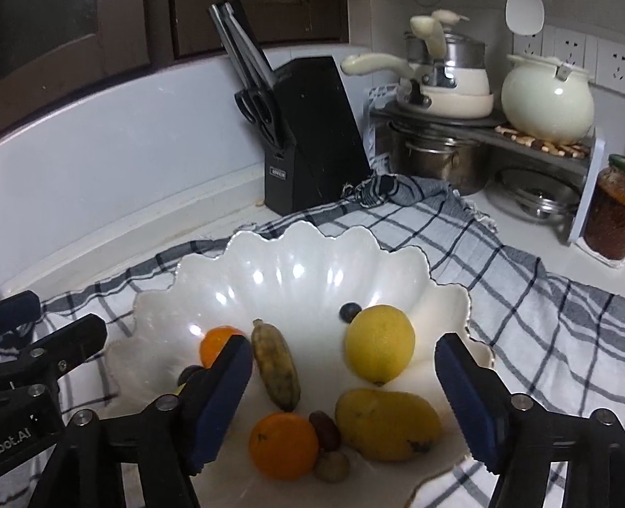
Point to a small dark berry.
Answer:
[350,311]

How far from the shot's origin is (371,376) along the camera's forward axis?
0.725ft

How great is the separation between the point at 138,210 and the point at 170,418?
1.439ft

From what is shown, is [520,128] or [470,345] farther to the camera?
[520,128]

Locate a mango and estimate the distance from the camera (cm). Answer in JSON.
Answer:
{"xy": [388, 425], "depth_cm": 16.9}

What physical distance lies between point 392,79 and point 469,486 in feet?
2.08

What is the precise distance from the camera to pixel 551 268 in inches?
13.07

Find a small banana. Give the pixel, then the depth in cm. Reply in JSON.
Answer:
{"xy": [277, 372], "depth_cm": 22.7}

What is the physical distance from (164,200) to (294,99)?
0.812ft

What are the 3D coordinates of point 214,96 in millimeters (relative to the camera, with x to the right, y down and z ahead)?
(-152, -234, 418)

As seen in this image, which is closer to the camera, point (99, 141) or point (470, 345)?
point (470, 345)

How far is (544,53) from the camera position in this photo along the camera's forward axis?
36.8 cm

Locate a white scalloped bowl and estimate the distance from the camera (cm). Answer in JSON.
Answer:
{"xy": [287, 270], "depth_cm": 32.2}

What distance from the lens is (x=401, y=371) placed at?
218mm

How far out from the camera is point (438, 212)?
1.455 ft

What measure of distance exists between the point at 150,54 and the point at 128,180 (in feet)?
0.61

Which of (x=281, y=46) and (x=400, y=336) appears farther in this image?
(x=281, y=46)

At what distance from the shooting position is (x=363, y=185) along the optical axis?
494mm

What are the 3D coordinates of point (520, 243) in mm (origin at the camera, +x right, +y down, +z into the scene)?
(295, -15, 384)

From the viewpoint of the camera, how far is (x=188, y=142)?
432 mm

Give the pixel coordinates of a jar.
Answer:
(617, 214)

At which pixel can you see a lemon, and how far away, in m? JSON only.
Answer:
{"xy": [380, 351], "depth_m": 0.215}

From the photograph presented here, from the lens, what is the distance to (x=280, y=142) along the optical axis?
418 mm
